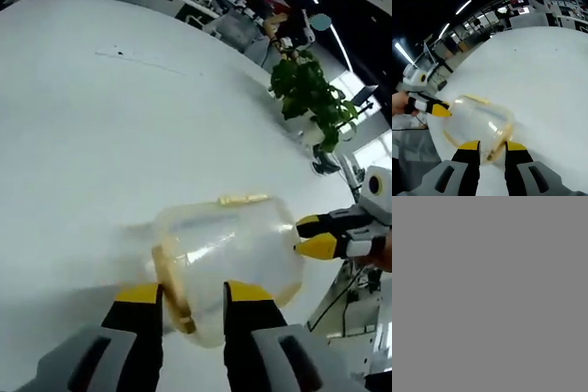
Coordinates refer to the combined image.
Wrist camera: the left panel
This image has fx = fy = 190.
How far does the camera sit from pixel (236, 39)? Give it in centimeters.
182.0 cm
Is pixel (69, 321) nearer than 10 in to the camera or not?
yes
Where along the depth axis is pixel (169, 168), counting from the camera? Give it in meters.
0.236 m
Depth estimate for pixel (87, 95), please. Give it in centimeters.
20.6 cm
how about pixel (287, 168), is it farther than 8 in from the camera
yes
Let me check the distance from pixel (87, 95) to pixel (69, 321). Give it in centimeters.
26.4 cm
